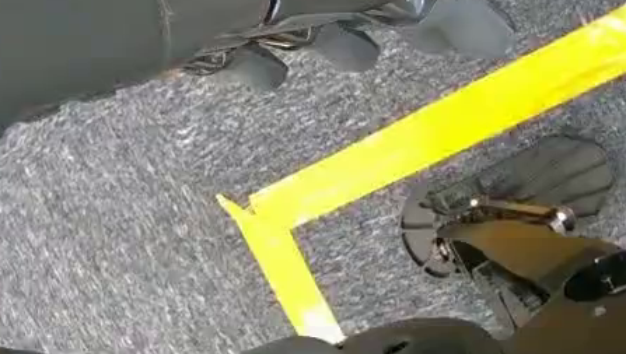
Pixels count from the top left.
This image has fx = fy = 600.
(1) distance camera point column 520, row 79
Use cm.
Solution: Around 61.8 centimetres.
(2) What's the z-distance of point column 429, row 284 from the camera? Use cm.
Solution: Around 70.9 centimetres.
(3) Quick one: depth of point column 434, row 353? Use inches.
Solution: I'd estimate 6.4 inches.
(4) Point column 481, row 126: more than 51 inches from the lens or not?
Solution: no
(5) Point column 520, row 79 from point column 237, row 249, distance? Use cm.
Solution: The distance is about 40.7 centimetres.
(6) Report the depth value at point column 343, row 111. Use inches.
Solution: I'd estimate 27.3 inches.
